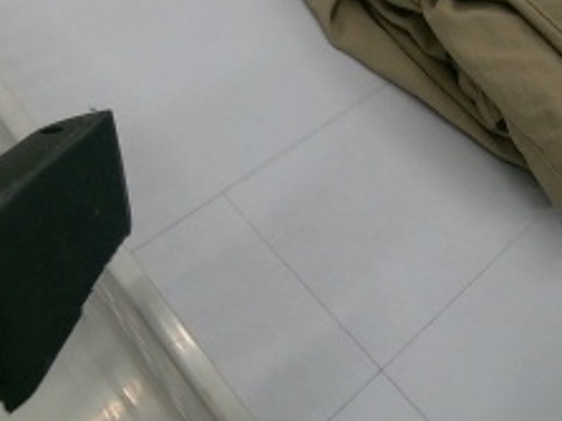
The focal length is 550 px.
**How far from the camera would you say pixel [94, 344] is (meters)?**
I'd estimate 0.189 m.

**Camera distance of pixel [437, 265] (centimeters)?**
Roughly 21.3 cm.

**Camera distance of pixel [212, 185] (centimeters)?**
Around 22.5 cm.

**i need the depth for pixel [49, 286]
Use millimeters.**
Roughly 81 mm from the viewpoint.

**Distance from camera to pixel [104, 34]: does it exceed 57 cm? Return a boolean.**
false

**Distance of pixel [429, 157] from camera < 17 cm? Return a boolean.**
false

